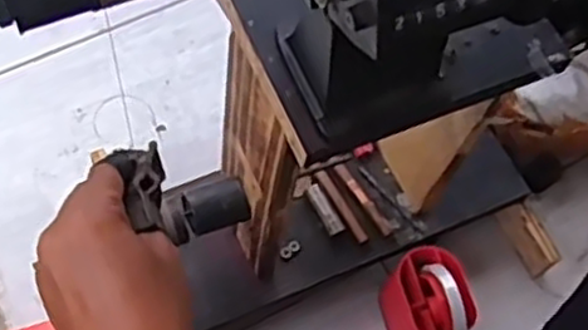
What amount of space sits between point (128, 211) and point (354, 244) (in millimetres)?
402

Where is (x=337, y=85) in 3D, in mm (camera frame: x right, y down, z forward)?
(26, -48, 518)

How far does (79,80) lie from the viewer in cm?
98.2

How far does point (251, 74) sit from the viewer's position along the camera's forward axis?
576mm

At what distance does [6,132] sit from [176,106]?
0.645 ft

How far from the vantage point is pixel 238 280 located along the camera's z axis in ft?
2.662

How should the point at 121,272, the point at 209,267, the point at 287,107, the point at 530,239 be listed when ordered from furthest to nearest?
the point at 530,239
the point at 209,267
the point at 287,107
the point at 121,272

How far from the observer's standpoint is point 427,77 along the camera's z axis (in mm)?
540

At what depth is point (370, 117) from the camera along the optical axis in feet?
1.766

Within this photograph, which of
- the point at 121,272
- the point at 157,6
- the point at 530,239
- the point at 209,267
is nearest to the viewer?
the point at 121,272

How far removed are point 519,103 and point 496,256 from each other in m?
0.167

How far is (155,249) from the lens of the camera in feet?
1.517

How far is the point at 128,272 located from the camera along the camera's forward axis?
438 mm

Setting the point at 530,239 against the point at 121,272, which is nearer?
the point at 121,272

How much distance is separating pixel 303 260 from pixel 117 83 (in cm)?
32.3

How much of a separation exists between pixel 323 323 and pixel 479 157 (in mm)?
232

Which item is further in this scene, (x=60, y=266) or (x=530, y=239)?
(x=530, y=239)

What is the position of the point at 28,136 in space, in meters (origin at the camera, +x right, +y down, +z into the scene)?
(-0.304, -0.033, 0.943)

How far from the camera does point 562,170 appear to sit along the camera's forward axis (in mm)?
978

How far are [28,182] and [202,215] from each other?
29.0 centimetres

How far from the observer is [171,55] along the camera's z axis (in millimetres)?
997

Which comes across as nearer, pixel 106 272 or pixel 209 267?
pixel 106 272

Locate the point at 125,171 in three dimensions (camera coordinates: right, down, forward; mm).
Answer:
(-102, 4, 502)
